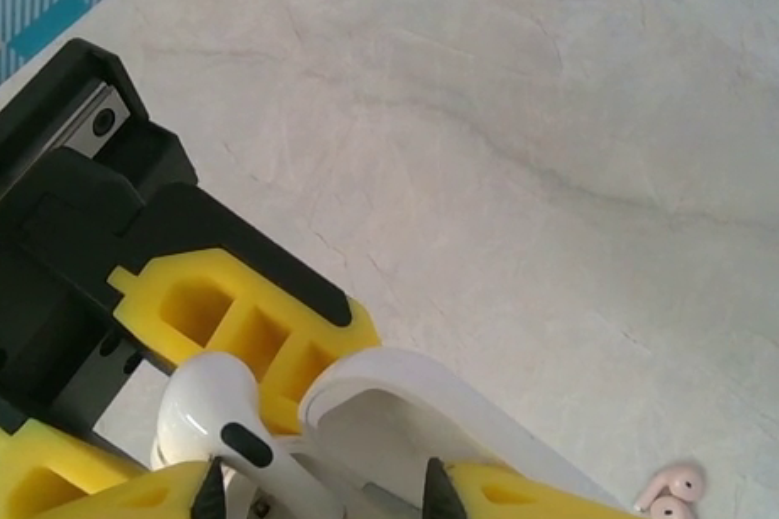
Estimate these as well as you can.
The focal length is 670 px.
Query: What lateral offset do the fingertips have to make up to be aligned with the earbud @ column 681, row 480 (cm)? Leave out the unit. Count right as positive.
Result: 17
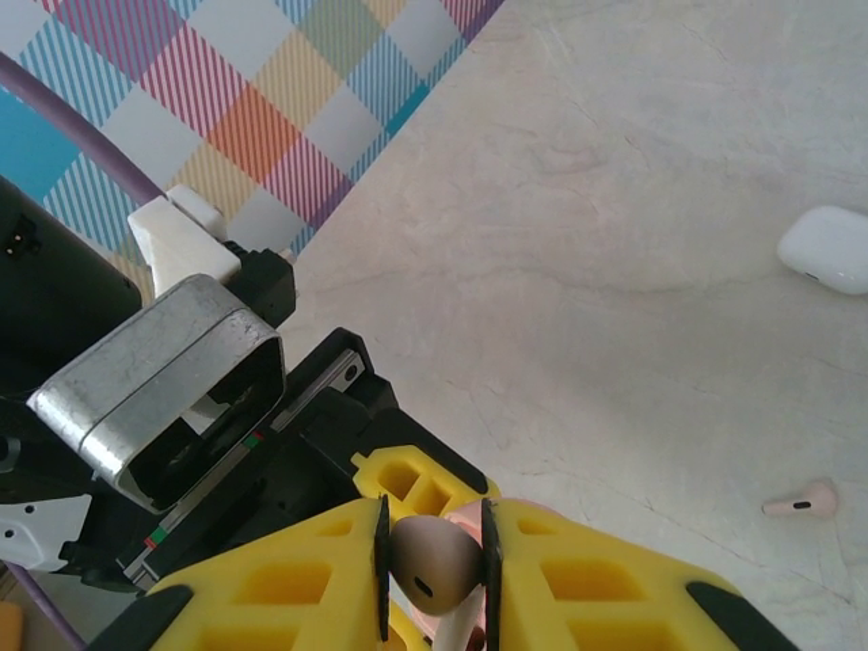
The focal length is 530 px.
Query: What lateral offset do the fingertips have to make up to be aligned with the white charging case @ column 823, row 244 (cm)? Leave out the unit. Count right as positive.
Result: 23
